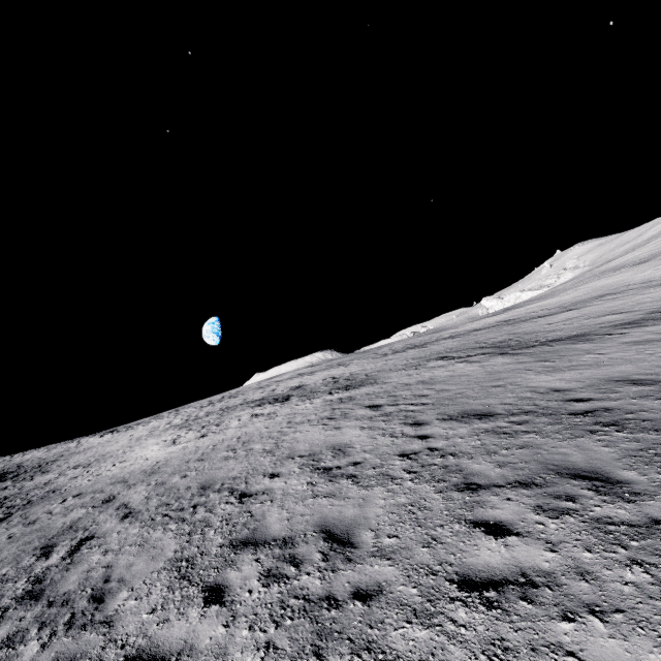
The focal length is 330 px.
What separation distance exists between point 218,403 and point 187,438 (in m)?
23.6

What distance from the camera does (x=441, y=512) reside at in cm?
532

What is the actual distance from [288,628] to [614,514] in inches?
171

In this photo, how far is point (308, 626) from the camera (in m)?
3.84

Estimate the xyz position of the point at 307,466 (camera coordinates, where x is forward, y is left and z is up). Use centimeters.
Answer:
(893, 63, -367)

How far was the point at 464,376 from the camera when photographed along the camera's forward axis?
48.9 feet

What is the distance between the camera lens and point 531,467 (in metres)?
5.94

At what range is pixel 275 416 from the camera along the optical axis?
59.2 ft

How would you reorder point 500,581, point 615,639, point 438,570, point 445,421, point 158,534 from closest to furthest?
point 615,639, point 500,581, point 438,570, point 158,534, point 445,421

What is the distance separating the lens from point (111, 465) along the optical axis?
2041 centimetres

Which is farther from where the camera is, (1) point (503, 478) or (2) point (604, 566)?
(1) point (503, 478)

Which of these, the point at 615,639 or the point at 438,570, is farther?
the point at 438,570

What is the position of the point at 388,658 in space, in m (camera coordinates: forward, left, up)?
(3.23, -0.57, -3.20)

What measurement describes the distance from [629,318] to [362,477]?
2002 cm

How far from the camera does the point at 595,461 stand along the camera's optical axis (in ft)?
18.5

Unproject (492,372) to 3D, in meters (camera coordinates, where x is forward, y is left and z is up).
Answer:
(14.29, -6.99, -1.81)

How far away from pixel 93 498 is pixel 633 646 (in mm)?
15532

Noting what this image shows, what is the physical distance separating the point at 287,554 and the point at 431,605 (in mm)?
2486

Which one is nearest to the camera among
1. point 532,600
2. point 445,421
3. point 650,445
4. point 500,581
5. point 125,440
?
point 532,600

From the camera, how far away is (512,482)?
5613mm

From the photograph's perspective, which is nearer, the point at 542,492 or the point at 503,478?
the point at 542,492

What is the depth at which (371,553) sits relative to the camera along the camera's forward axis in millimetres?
4816

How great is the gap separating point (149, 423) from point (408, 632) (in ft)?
173
